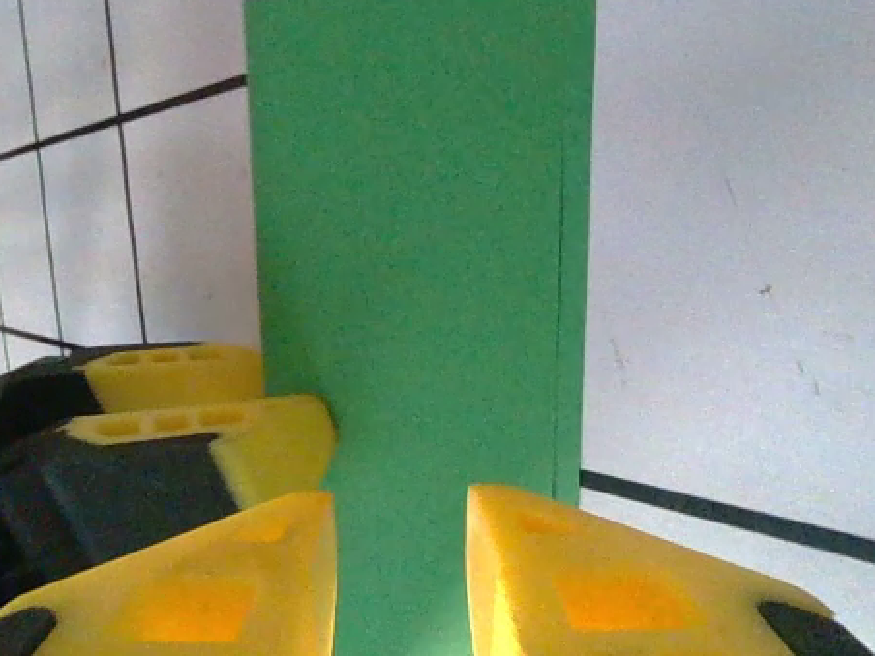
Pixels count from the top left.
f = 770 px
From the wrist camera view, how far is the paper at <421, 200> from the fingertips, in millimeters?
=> 94
